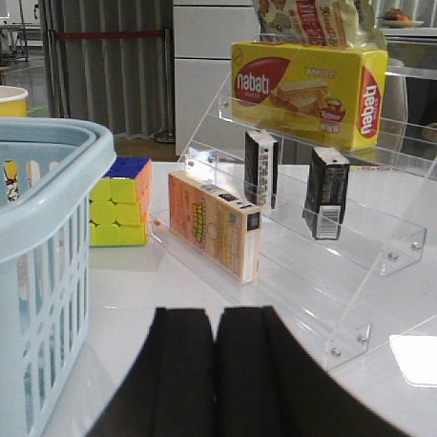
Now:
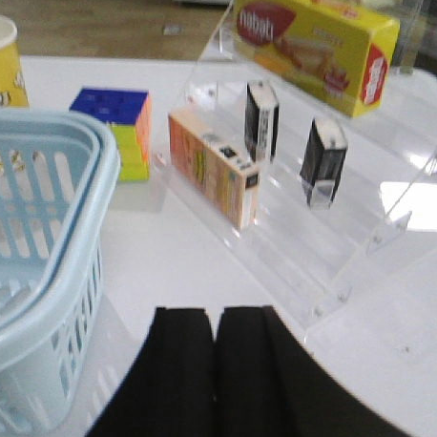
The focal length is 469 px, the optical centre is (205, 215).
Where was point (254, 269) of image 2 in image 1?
hidden
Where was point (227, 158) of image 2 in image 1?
[227, 201]
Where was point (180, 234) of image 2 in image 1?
[178, 286]
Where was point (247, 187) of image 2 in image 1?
[249, 229]
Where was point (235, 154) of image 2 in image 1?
[235, 198]
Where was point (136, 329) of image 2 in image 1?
[123, 372]
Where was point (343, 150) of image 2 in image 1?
[346, 166]
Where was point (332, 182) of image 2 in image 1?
[338, 207]
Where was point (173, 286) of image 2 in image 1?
hidden
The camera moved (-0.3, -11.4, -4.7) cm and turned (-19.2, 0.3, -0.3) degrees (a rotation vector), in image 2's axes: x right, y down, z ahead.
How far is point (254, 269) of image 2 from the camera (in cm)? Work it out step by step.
In image 1: hidden, so can't triangulate
Depth by eye ≈ 50.3 cm
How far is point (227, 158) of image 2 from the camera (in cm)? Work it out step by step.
In image 1: (227, 201)
Lens distortion: small
Without the rotation = (227, 201) rotated by (19.2, -0.3, 0.3) degrees = (226, 36)
Disparity in y = 36 − 158 = -122 px
Pixels from centre = 36 − 215 = -179 px
Depth = (focal length × move down − pixels from centre × move ahead) ÷ disparity = (469 × (-11.4) − (-179) × (-4.7)) ÷ (-122) = (-5346.6 − 841.3) ÷ (-122) = -6187.9 ÷ (-122) = 50.7 cm
